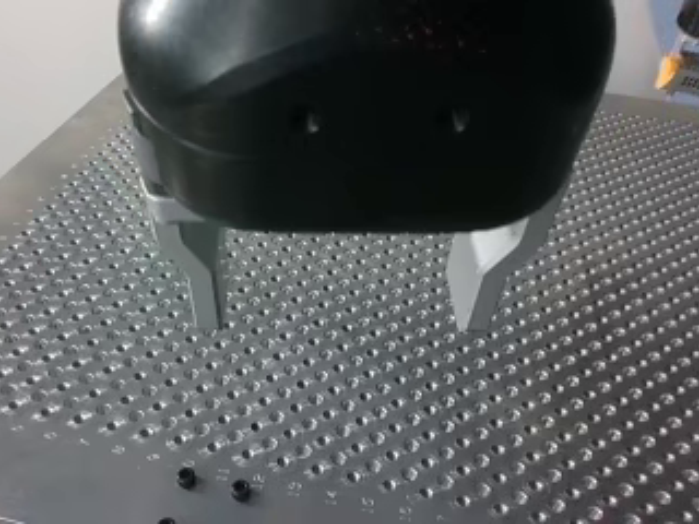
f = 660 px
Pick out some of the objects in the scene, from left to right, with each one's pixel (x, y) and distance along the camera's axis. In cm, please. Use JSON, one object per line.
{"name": "black bolt", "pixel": [186, 477], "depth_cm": 35.8}
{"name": "black bolt", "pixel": [241, 492], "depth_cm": 34.8}

